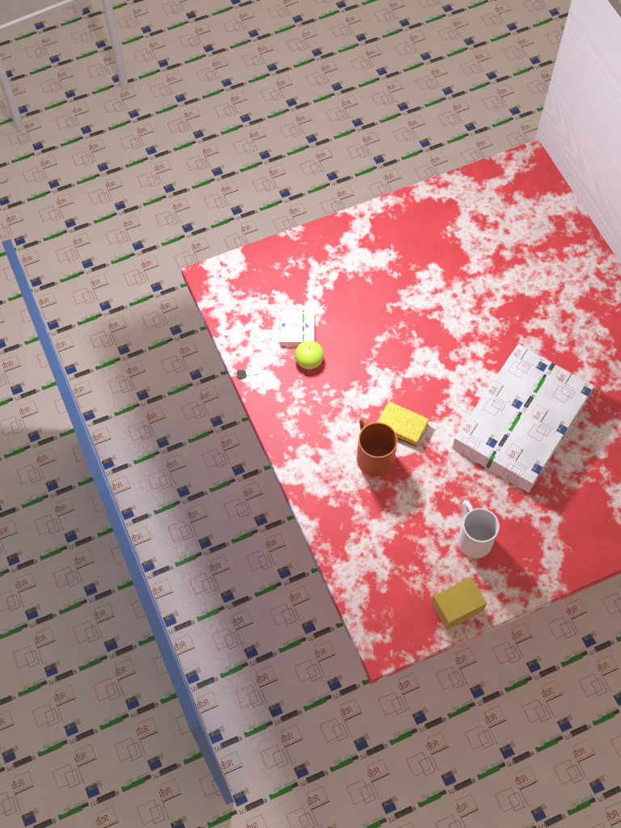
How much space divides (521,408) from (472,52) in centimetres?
186.0

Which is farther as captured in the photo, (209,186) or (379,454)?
(209,186)

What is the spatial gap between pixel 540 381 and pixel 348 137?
1.517 meters

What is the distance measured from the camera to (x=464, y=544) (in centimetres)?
249.6

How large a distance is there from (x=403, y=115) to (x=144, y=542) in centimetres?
169.3

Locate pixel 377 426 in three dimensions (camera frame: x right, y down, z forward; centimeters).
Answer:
(14.7, 2.8, 257.7)

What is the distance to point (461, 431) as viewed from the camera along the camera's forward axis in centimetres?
260.5

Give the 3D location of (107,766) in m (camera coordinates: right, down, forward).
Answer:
(-0.519, 0.898, 2.976)

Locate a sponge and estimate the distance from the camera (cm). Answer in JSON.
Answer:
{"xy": [404, 423], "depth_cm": 264.6}

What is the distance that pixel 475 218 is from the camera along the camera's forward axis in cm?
292.5

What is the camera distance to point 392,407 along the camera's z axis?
266.3cm

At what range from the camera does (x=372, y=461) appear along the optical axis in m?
2.547

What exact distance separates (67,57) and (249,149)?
749mm

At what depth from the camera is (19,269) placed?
248.2cm

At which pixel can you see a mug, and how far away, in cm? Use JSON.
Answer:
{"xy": [376, 448], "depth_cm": 264.4}

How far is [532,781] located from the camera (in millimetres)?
2958

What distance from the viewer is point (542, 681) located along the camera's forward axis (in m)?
3.069

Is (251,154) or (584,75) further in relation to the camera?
(251,154)
